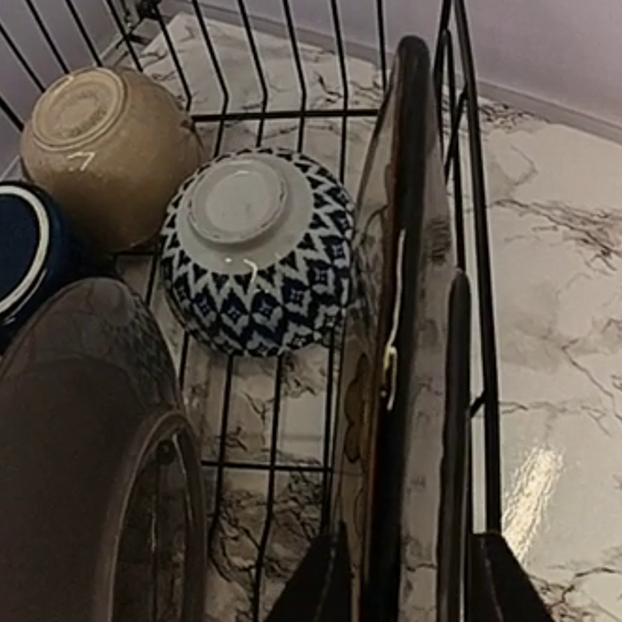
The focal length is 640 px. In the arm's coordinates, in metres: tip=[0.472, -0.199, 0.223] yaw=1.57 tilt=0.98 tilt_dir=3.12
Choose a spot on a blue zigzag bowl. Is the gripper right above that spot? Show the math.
Blue zigzag bowl: at (256, 228)
Going straight down, the gripper lands at: (407, 572)
Gap right in the image ≈ -0.067 m
Gap up in the image ≈ 0.147 m
Image right, in the arm's axes = (cos(yaw), sin(yaw)) = (cos(1.57), sin(1.57)) = (0.001, 1.000)
Image up, in the arm's axes = (-sin(yaw), cos(yaw)) = (-1.000, 0.001)
Move = gap right × image right + gap up × image up = -0.067 × (0.001, 1.000) + 0.147 × (-1.000, 0.001) = (-0.147, -0.067) m
New position = tip + move = (0.472, -0.199) + (-0.147, -0.067) = (0.325, -0.266) m
Distance to move = √((-0.147)² + (-0.067)²) = 0.162 m
Lined up (within 0.02 m)? 0.162 ≥ 0.02, so no
